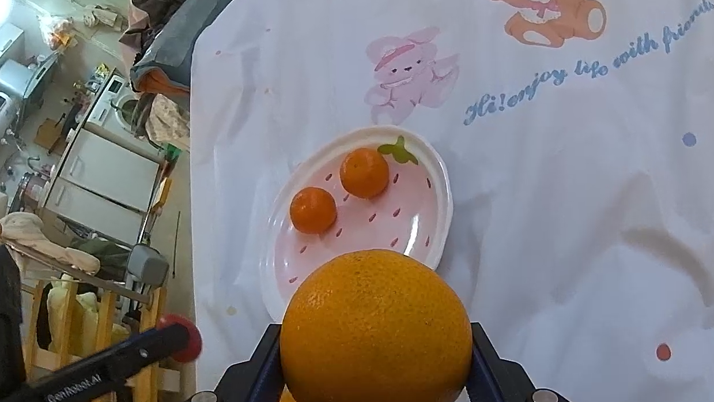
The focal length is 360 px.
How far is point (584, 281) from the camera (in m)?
0.184
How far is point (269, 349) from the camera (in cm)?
9.5
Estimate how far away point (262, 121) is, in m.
0.461
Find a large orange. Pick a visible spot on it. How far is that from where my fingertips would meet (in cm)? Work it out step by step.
Where the fingertips would meet: pixel (377, 338), depth: about 12.9 cm
Large orange: pixel (376, 344), depth: about 8.5 cm
Ahead = object depth - fingertip depth = 8.5 - 12.9 = -4.4 cm
Right of the fingertips: about -0.1 cm
Down from the fingertips: about -1.1 cm
Straight-line distance = sqrt(ahead^2 + right^2 + down^2) = sqrt((-4.4)^2 + (-0.1)^2 + (-1.1)^2) = 4.5 cm
